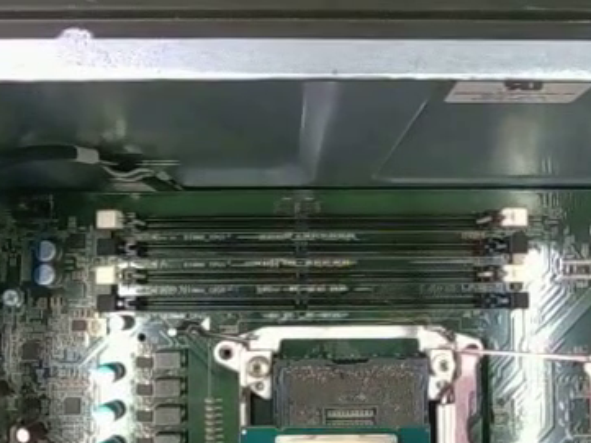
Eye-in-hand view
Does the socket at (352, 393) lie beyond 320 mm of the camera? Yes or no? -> No.
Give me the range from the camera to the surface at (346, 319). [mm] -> The surface at (346, 319) sits about 249 mm away.
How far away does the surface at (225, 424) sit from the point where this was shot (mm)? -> Its depth is about 243 mm.
